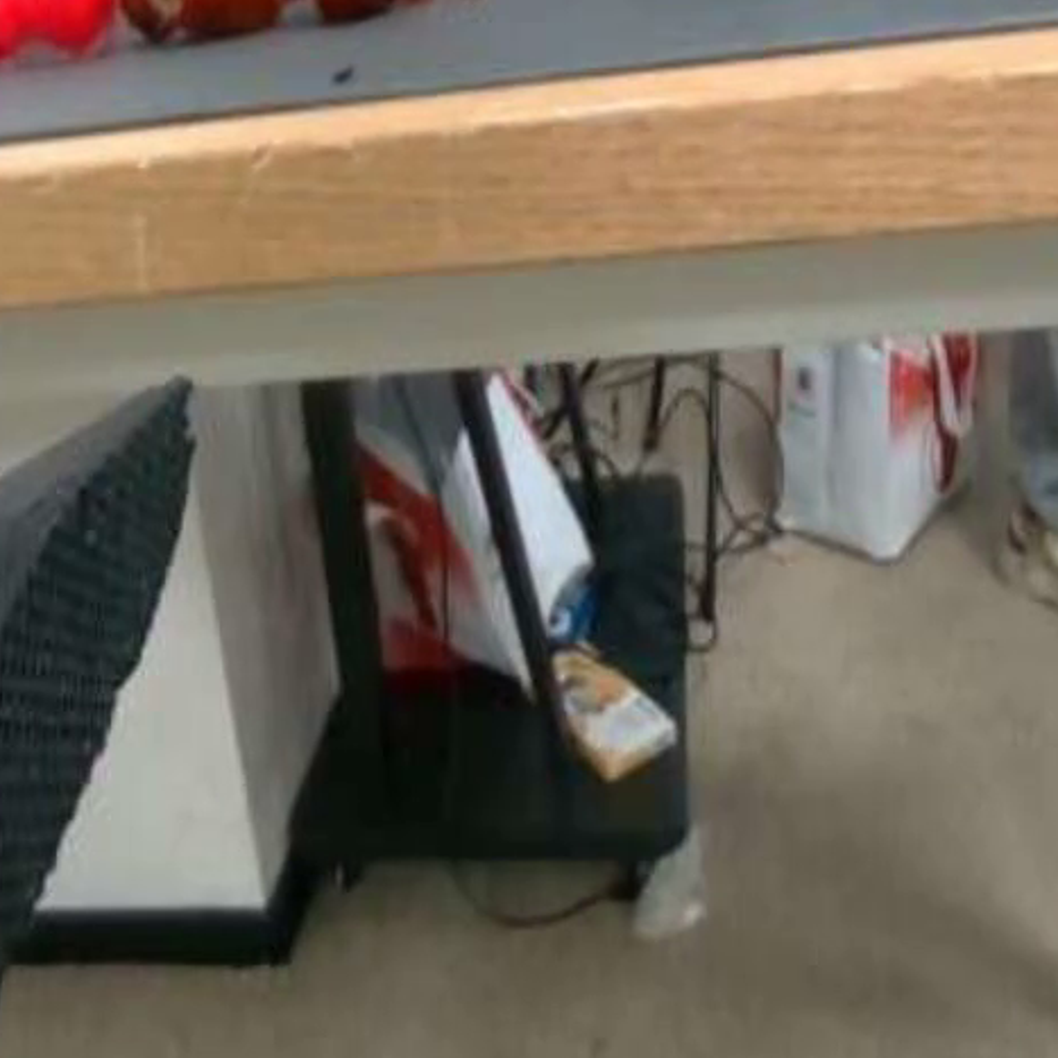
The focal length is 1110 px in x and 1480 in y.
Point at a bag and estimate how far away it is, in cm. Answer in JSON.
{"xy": [875, 408], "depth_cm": 158.7}
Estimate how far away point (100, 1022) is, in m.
1.113
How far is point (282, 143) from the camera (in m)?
0.210
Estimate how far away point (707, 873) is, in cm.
119.6
